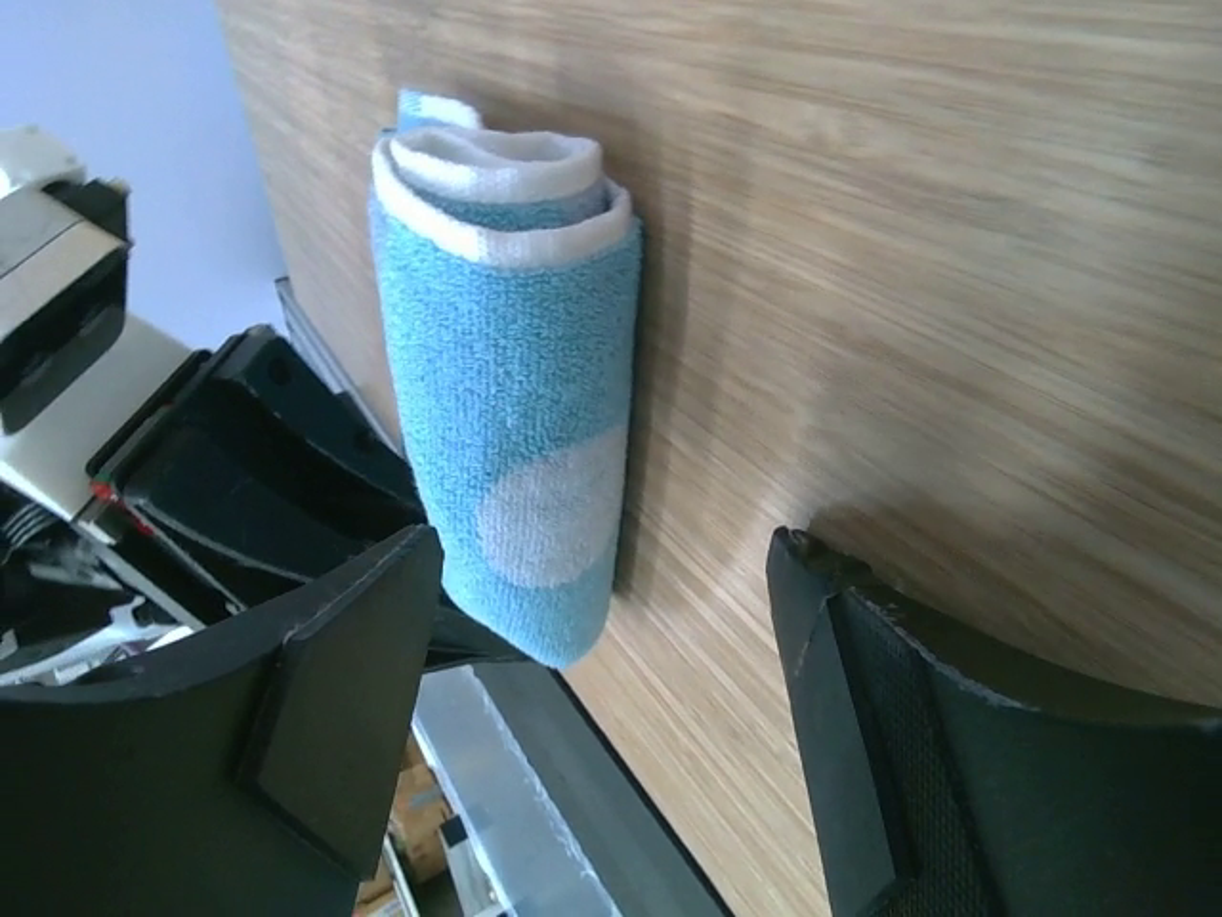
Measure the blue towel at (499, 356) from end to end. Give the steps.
Actual size ≈ 12.1 cm
Opposite edges: (486, 626), (510, 133)
Size in the image = √((510 - 486)² + (626 - 133)²) = 494 px
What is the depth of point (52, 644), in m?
0.27
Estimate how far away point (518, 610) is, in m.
0.19
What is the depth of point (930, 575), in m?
0.12
